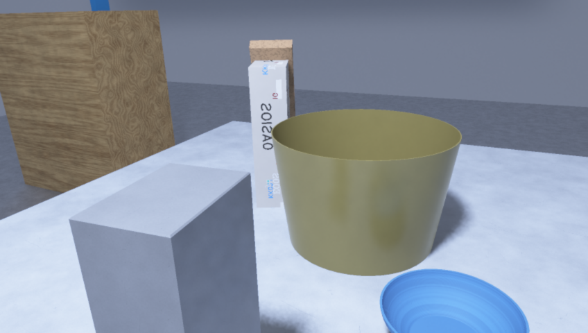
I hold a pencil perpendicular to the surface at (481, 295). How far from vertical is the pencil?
57°.
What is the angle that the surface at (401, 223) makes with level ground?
83°.
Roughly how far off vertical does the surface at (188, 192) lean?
90°.
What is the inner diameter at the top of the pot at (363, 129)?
0.209 metres.
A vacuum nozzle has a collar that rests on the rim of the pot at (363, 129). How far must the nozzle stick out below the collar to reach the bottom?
0.129 metres.
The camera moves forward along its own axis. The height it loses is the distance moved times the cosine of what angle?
69°.
